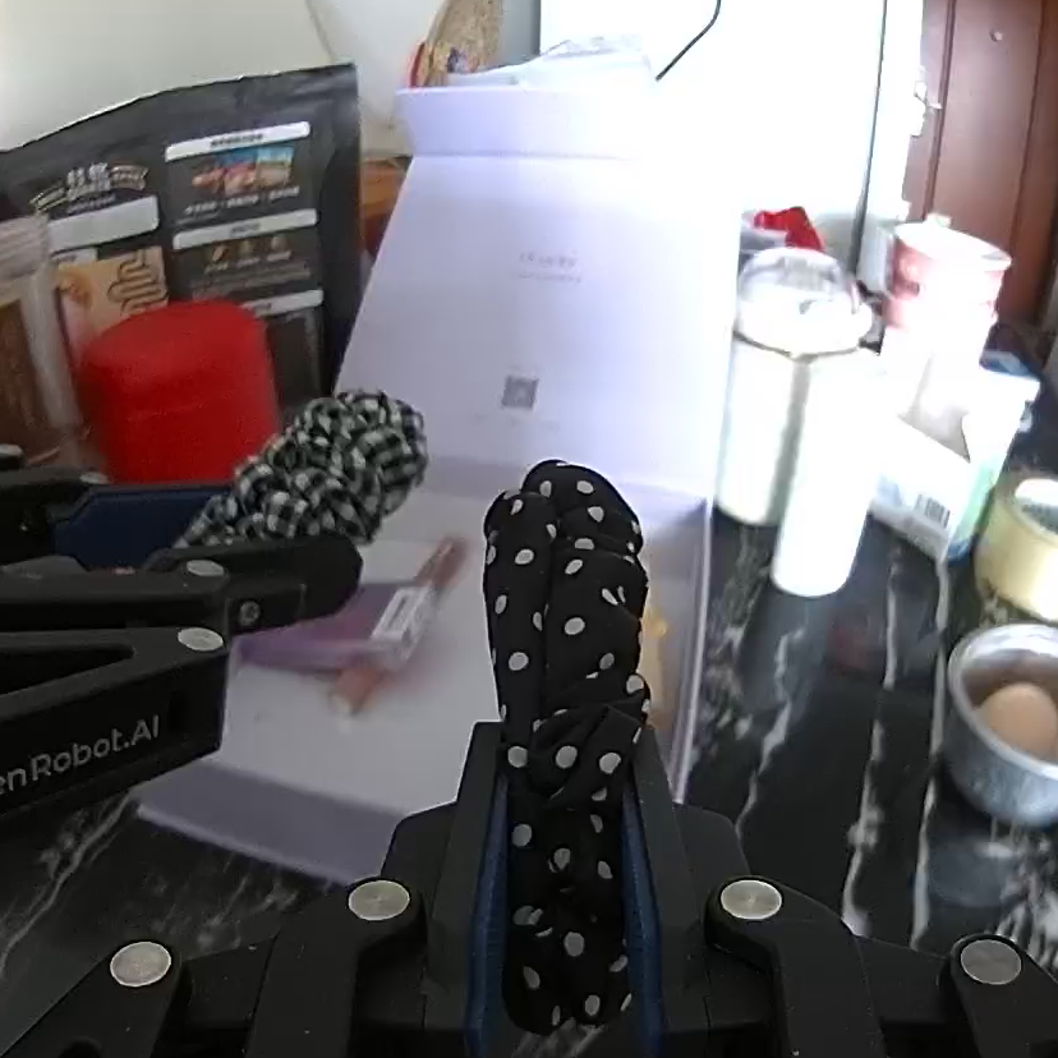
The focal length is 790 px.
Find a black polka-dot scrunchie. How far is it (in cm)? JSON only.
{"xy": [562, 580], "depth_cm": 12.3}
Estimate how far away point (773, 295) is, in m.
0.412
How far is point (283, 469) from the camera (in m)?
0.170
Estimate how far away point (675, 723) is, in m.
0.308
